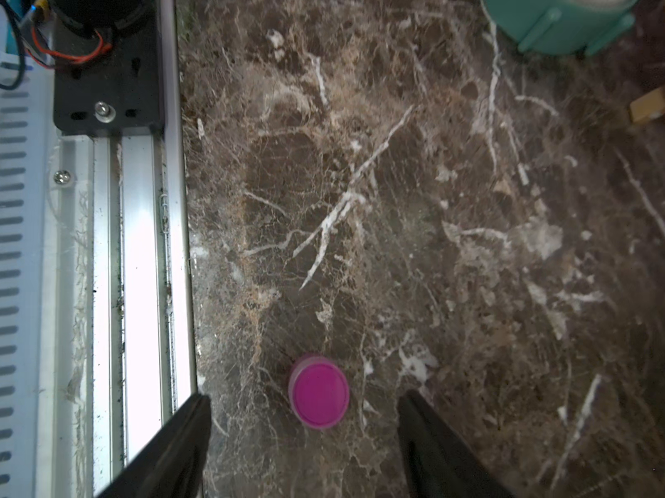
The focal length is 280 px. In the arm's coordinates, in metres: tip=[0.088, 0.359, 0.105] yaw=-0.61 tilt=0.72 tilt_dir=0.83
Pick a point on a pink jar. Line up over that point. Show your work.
Pink jar: pixel (319, 399)
Going straight down, the gripper lands at: (289, 376)
Gap right in the image ≈ 0.017 m
Gap up in the image ≈ -0.010 m
Image right, in the arm's axes = (cos(yaw), sin(yaw)) = (cos(-0.61), sin(-0.61)) = (0.820, -0.573)
Image up, in the arm's axes = (-sin(yaw), cos(yaw)) = (0.573, 0.820)
Move = gap right · image right + gap up · image up = 0.017 · (0.820, -0.573) + (-0.010) · (0.573, 0.820) = (0.008, -0.018) m
Goal = tip + move = (0.088, 0.359) + (0.008, -0.018) = (0.096, 0.341) m
Distance to move = √(0.008² + (-0.018)²) = 0.01970 m
Lined up before the move (within 0.02 m)? 0.01970 < 0.02, so yes
